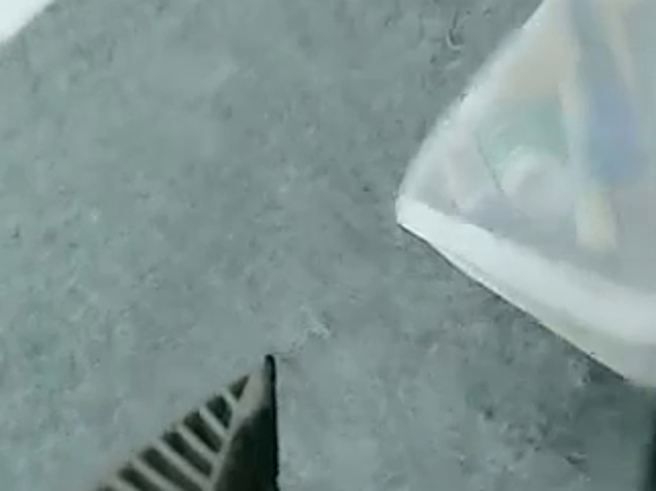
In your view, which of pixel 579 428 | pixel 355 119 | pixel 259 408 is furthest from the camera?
pixel 355 119

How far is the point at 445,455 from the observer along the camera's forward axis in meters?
0.29

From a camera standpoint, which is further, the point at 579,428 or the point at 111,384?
the point at 111,384

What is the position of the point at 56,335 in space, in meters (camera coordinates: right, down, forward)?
(-0.110, 0.036, 0.379)

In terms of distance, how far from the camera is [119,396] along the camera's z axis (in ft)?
1.17

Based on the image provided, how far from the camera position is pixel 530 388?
0.942ft

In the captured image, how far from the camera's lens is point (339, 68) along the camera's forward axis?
362 millimetres

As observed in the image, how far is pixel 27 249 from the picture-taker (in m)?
0.40

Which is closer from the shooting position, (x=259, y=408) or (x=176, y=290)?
(x=259, y=408)

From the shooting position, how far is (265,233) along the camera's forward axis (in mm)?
351

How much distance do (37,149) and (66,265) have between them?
0.06 m

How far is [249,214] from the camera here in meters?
0.36

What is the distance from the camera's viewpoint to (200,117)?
385 millimetres

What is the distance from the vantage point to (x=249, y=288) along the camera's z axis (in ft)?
1.13

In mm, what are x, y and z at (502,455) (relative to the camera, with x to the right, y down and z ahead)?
(54, 65, 285)

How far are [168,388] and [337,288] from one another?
0.07 meters

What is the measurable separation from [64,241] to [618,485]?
0.805 ft

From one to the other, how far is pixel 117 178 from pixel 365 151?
11.6cm

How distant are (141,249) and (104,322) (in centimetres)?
3.2

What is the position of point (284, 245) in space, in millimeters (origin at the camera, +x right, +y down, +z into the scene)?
(-16, 0, 345)

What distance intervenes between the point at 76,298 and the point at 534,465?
0.20 m

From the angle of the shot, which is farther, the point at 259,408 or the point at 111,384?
the point at 111,384

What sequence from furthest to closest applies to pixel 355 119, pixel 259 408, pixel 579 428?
1. pixel 355 119
2. pixel 579 428
3. pixel 259 408
